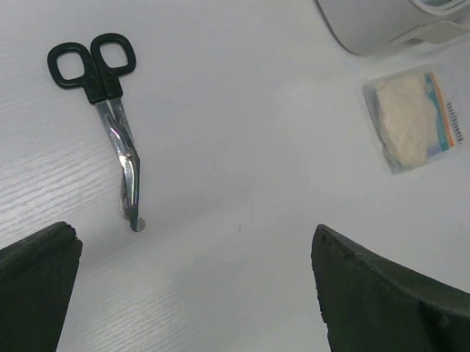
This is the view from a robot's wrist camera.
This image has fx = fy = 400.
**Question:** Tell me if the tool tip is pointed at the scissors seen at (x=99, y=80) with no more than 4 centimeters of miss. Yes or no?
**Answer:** no

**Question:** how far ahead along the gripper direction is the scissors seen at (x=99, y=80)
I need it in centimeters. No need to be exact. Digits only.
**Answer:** 16

